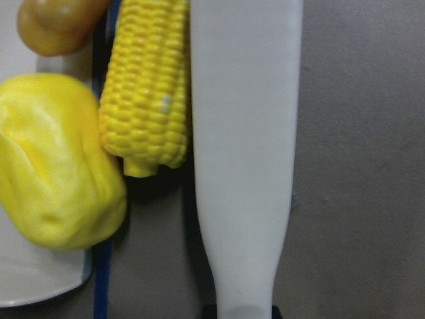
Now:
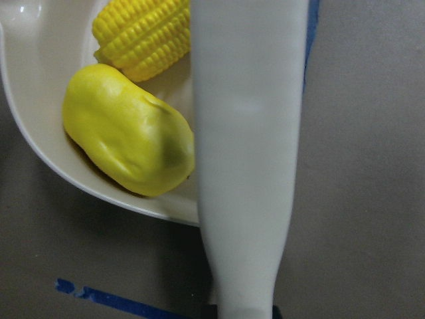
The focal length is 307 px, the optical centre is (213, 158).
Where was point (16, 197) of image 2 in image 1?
out of view
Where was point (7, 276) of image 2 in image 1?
out of view
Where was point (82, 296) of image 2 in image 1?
out of view
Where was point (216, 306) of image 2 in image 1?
on the gripper
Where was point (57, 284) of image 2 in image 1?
out of view
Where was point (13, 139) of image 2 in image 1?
out of view
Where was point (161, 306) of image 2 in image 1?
out of view
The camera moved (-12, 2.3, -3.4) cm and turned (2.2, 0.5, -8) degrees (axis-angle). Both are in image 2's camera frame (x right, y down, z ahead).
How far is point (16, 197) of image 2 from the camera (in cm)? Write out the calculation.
Same point in image 1: out of view, so can't triangulate
Estimated depth ≈ 26.5 cm
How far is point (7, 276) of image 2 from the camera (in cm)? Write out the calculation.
Same point in image 1: out of view, so can't triangulate
Estimated depth ≈ 26.3 cm
